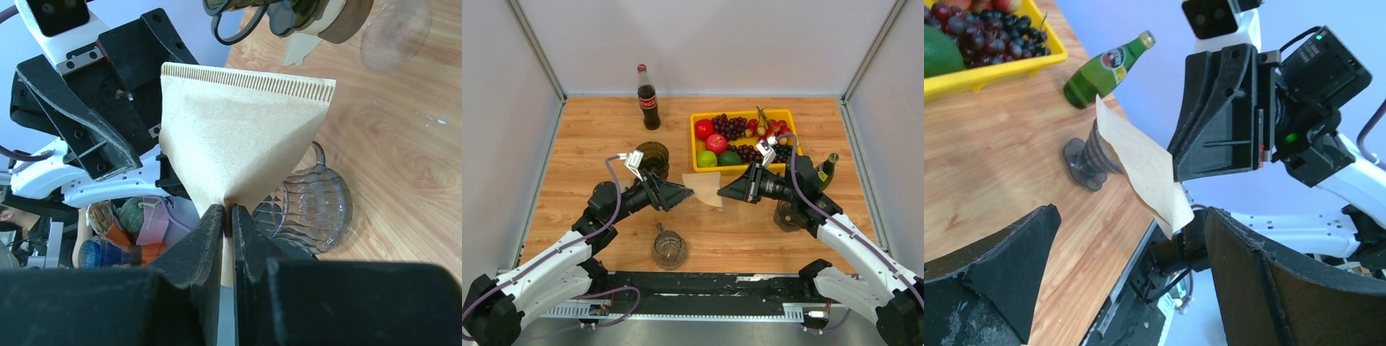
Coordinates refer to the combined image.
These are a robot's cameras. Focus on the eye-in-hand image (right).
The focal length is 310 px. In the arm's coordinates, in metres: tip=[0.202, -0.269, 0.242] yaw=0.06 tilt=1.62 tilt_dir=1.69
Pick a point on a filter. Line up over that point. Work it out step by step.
Filter: pixel (1144, 162)
Going straight down, the gripper lands at: (924, 321)
Error right in the image: about 0.014 m
Error up in the image: about 0.044 m
Image right, in the arm's axes = (cos(yaw), sin(yaw)) = (cos(0.06), sin(0.06)) = (0.998, 0.060)
Image up, in the arm's axes = (-sin(yaw), cos(yaw)) = (-0.060, 0.998)
Move = error right * image right + error up * image up = 0.014 * (0.998, 0.060) + 0.044 * (-0.060, 0.998) = (0.011, 0.045) m
New position = tip + move = (0.202, -0.269) + (0.011, 0.045) = (0.213, -0.224) m
Distance to move = sqrt(0.011^2 + 0.045^2) = 0.046 m
Lined up to begin with (within 0.02 m)? 0.046 >= 0.02, so no
